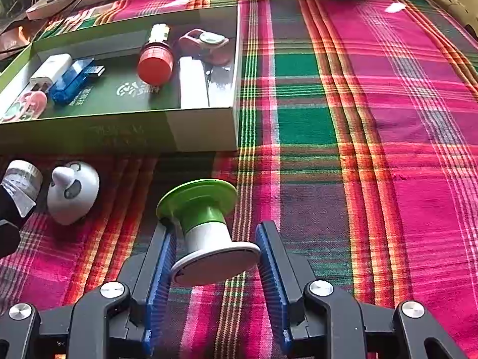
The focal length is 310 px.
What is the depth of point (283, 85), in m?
0.229
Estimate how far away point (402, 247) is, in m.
0.130
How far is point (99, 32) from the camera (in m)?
0.289
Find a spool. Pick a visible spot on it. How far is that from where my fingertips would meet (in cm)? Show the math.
Where the fingertips would meet: pixel (214, 237), depth ≈ 12.9 cm
Spool: pixel (205, 230), depth ≈ 10.8 cm
Ahead = object depth - fingertip depth = 10.8 - 12.9 = -2.1 cm
Right of the fingertips ≈ -0.3 cm
Down from the fingertips ≈ -0.9 cm
Total distance = sqrt(ahead^2 + right^2 + down^2) = sqrt((-2.1)^2 + (-0.3)^2 + (-0.9)^2) = 2.3 cm
